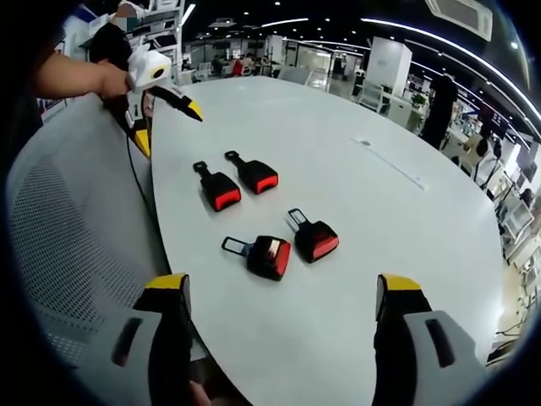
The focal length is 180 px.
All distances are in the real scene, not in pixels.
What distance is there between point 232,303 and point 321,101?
1.084 m

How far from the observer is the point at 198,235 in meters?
0.248

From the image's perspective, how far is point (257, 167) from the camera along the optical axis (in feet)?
1.083

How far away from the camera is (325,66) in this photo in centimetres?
380.4

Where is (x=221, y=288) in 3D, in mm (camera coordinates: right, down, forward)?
(-69, 106, 198)

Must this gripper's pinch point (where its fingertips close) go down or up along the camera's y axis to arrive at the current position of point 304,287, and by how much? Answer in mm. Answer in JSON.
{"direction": "down", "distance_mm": 47}

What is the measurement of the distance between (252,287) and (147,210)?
0.244 m

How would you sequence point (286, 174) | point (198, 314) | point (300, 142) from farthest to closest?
point (300, 142) > point (286, 174) > point (198, 314)

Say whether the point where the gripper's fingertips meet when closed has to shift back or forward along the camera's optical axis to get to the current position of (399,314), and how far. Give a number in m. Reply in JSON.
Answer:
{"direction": "back", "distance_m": 0.069}

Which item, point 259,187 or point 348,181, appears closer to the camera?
point 259,187

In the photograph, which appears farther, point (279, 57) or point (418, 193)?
point (279, 57)

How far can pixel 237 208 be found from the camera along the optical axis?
0.295m

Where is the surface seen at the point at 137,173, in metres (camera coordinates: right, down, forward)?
(-0.308, -0.065, 0.305)

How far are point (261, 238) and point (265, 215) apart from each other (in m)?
0.066

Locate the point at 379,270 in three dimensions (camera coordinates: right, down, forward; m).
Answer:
(0.163, 0.106, 0.234)

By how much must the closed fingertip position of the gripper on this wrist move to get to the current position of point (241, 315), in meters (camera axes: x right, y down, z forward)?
(-0.045, 0.069, 0.051)

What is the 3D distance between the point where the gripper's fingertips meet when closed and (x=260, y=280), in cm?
9.8

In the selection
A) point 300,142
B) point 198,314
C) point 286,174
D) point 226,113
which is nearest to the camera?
point 198,314

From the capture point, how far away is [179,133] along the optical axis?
489 millimetres

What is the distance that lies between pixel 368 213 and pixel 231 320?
30.1 centimetres

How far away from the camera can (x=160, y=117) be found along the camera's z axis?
623mm

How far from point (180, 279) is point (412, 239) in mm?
392

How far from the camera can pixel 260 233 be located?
0.265 m

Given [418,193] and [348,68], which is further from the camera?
[348,68]

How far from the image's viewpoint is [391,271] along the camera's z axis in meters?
0.232

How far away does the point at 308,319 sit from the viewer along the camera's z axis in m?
0.180

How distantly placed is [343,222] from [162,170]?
0.399 m
